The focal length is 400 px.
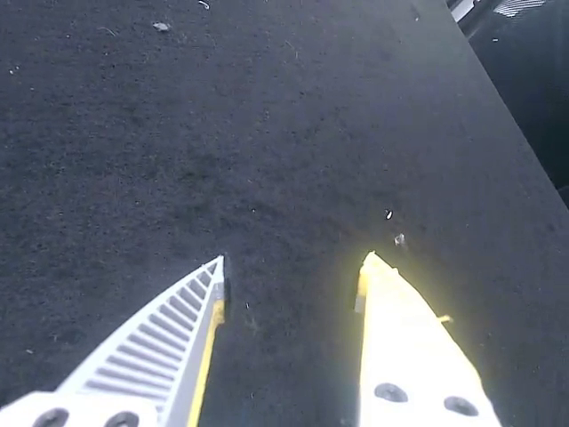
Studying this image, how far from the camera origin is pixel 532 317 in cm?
30.4

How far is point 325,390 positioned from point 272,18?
0.263 metres

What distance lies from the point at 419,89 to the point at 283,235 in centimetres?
22.5

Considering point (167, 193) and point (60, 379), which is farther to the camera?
point (167, 193)

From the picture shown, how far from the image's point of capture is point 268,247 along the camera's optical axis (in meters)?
0.222

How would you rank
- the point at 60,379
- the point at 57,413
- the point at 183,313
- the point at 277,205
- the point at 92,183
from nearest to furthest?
the point at 57,413, the point at 183,313, the point at 60,379, the point at 92,183, the point at 277,205

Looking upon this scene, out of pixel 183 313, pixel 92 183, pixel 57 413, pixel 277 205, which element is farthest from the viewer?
pixel 277 205

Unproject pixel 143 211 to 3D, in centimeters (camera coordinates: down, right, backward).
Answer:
(0.1, -6.4, -19.8)

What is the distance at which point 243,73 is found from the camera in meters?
0.271

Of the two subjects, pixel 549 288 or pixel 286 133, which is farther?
pixel 549 288

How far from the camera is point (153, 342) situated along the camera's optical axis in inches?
3.62

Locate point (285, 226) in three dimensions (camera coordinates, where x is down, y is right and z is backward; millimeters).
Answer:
(10, 7, -233)

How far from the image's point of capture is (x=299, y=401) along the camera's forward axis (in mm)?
193

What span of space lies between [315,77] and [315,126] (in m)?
0.048

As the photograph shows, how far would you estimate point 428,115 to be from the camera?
14.04 inches

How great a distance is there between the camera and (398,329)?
9.6 centimetres

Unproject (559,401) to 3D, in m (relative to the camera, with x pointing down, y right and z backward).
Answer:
(0.133, 0.197, -0.276)

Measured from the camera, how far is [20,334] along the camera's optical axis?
154mm

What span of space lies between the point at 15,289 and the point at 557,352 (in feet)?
1.150

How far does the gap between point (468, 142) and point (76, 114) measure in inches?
12.76

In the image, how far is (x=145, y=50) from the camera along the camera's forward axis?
0.241 metres

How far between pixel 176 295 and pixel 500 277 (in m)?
0.279

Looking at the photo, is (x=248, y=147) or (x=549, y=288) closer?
(x=248, y=147)
